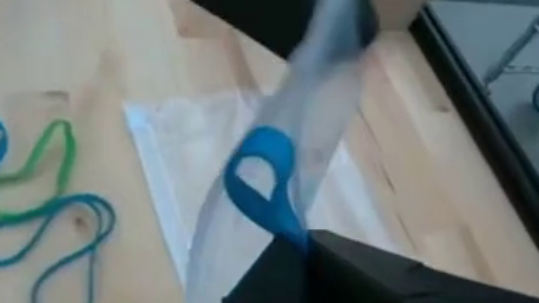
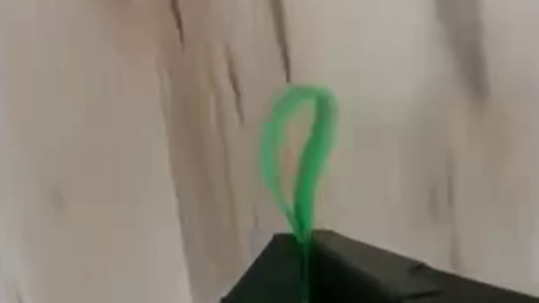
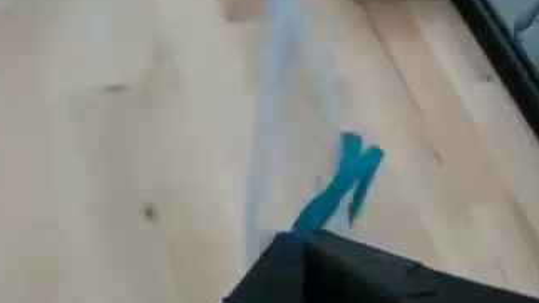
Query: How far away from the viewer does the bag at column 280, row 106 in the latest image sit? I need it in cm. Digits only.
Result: 39.7
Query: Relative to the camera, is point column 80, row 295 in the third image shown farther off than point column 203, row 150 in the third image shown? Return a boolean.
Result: false
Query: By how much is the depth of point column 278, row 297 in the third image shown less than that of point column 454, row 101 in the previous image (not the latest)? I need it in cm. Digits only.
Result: 5.2
